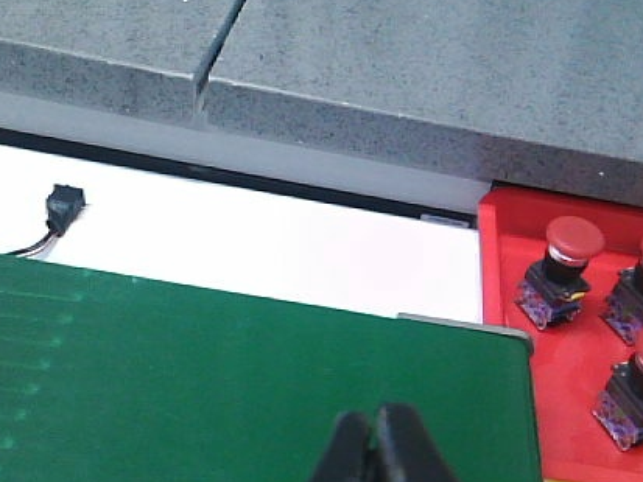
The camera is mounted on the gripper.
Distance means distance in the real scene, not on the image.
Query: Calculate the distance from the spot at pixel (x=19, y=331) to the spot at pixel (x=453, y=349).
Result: My estimate is 8.7 inches.
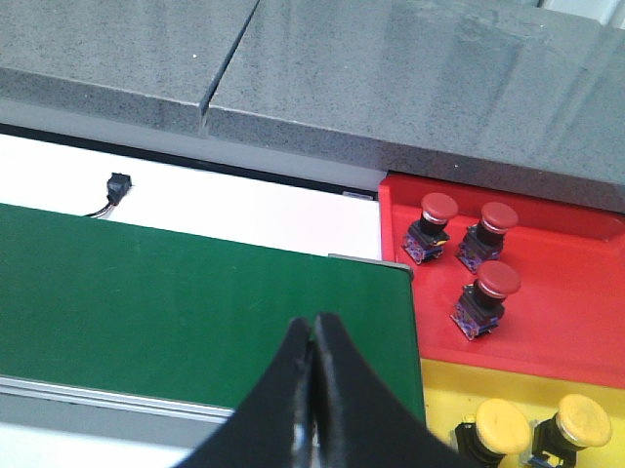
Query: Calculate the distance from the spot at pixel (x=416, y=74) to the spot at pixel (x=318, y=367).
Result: My estimate is 25.3 inches.
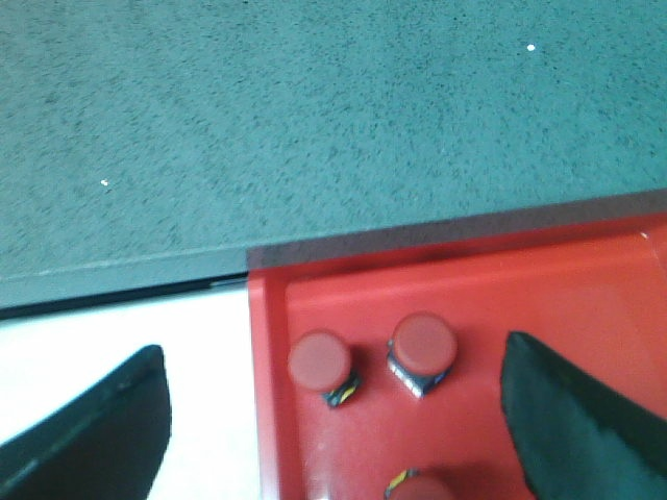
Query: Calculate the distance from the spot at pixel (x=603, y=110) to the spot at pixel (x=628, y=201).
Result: My estimate is 2.5 inches.
